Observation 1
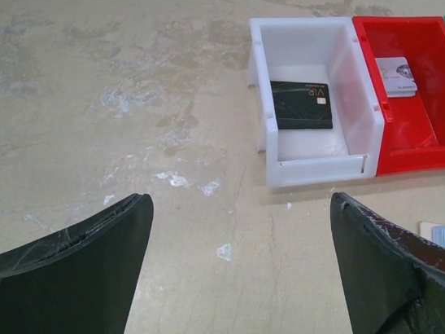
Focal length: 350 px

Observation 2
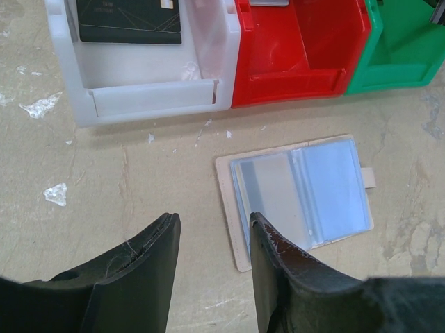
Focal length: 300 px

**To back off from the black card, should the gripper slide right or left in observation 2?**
right

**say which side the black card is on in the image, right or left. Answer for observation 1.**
right

